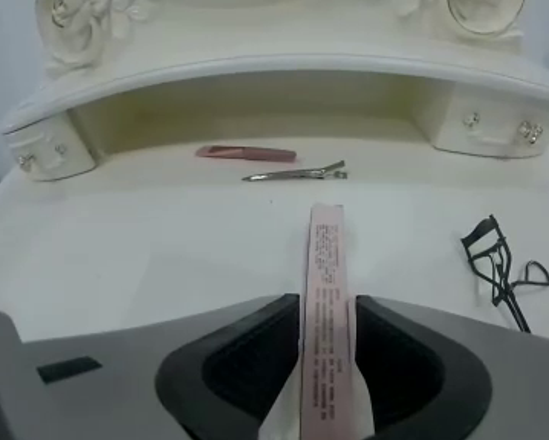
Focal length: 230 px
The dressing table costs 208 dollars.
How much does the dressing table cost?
The dressing table costs 208 dollars.
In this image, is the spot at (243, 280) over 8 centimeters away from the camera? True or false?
true
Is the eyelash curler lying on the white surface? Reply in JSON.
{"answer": "yes"}
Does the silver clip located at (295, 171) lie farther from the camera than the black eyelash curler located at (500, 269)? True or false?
true
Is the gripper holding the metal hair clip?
No, the metal hair clip is lying on the table.
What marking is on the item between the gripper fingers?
Small printed dark text
